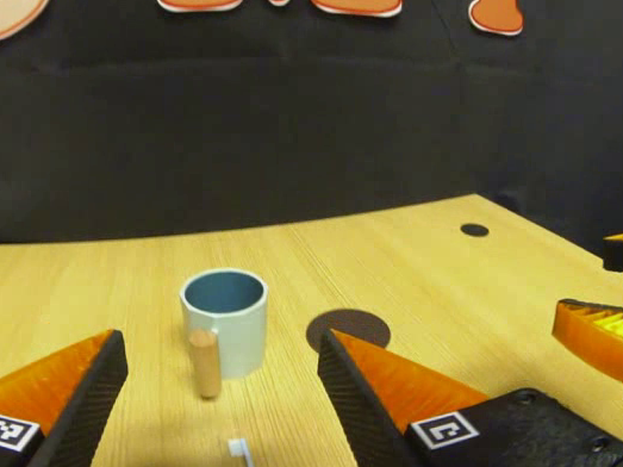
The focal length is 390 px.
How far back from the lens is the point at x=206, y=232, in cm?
62.8 centimetres

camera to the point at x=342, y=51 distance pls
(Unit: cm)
51.6 centimetres

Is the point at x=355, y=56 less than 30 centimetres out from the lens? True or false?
False

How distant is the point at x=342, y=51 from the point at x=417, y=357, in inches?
18.8 inches

